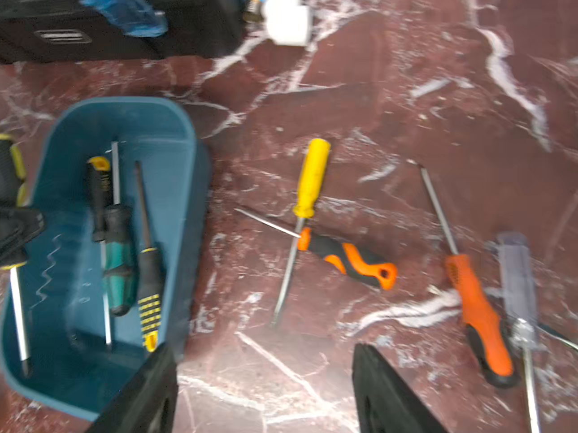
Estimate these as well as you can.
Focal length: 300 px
<question>How should I move — left/right, up/down — so the gripper aims at the teal storage box at pixel (76, 380)?
[A] left: 6.5in and up: 6.8in
[B] left: 6.5in and down: 6.8in
[C] right: 6.5in and up: 6.8in
[D] right: 6.5in and down: 6.8in</question>
<answer>B</answer>
<question>How far do I shift left or right to line up with the orange-and-black screwdriver at pixel (485, 333)?
[A] right: 6.0in
[B] left: 6.0in</question>
<answer>A</answer>
<question>Operator question: is the yellow screwdriver at pixel (318, 149) on the right of the gripper?
[A] No
[B] Yes</question>
<answer>B</answer>
<question>Quick check: fingertips to the teal storage box at pixel (76, 380), along the approach axis, how far?
[A] 2.9in
[B] 5.8in
[C] 4.1in
[D] 2.0in</question>
<answer>C</answer>
<question>Would a 2in advance of the TCP along its approach vector fall short of the orange-and-black screwdriver at pixel (485, 333)?
[A] Yes
[B] No</question>
<answer>A</answer>
